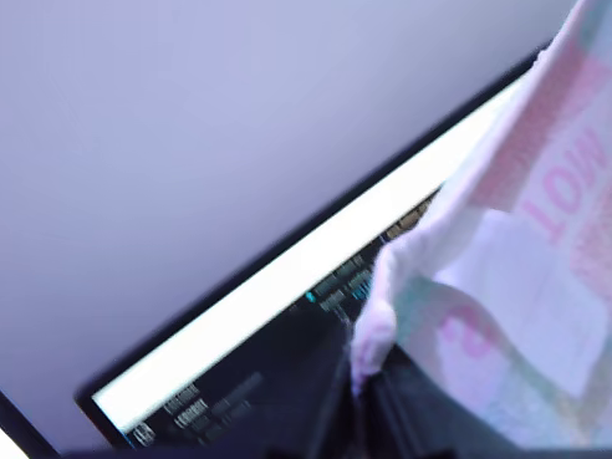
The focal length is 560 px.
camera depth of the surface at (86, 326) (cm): 38.2
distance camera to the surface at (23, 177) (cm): 36.9
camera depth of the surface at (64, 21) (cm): 36.6
